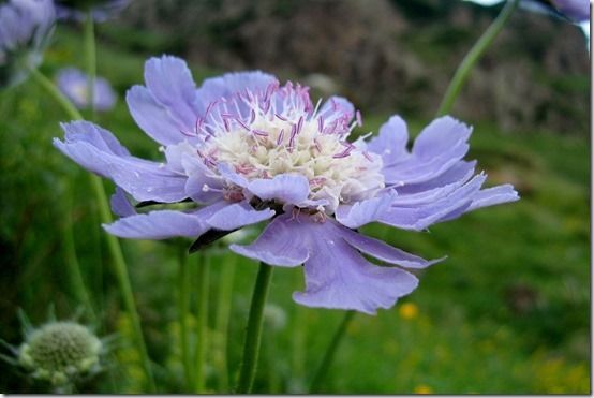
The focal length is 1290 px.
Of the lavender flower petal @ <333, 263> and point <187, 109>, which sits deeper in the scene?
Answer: point <187, 109>
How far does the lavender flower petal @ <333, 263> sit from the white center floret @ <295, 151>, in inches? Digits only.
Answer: 0.9
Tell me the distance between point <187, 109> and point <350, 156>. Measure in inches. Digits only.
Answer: 1.3
